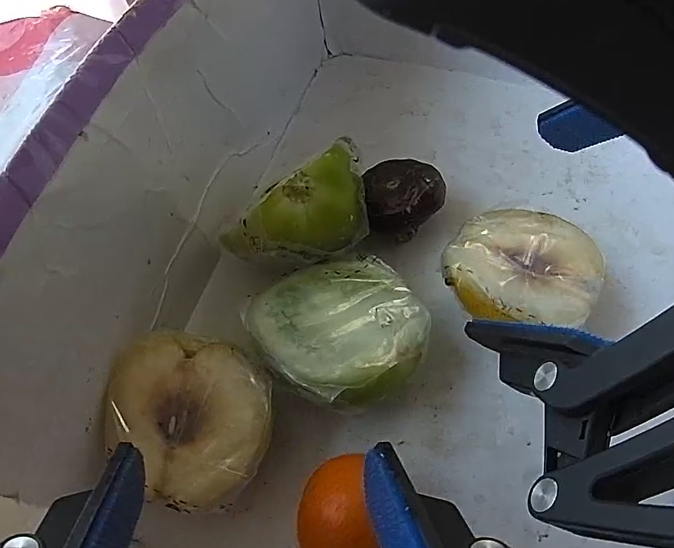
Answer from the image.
Query: Out of the spot at pixel (87,91) and the spot at pixel (3,544), which is closer in?
Result: the spot at pixel (3,544)
Query: How far would I have to move to get from the spot at pixel (369,294) to the orange @ (334,520) in a straight line?
Result: roughly 7.8 centimetres
Query: I need to know which of the spot at pixel (288,214) and the orange @ (334,520) is farther from the camera.
Result: the spot at pixel (288,214)
Query: The spot at pixel (349,126): less than 40 centimetres from camera?
Result: yes
Query: What's the camera depth reading for the spot at pixel (221,503)?
Result: roughly 14.8 centimetres
